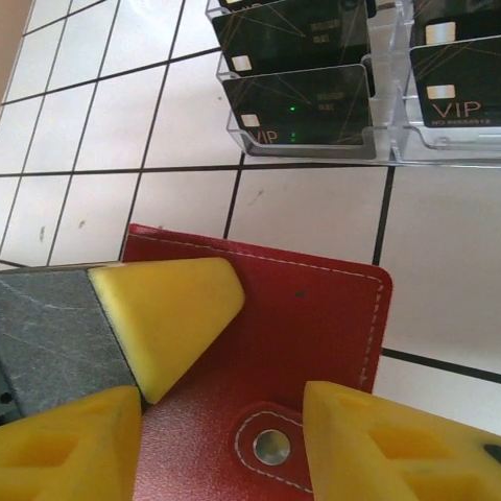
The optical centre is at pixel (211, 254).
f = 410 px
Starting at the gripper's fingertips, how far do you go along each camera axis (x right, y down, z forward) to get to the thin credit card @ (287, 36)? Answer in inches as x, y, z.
[1.5, -5.8, 4.6]

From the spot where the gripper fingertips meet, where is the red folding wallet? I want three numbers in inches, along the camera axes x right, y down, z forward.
[1.0, -0.6, 0.7]

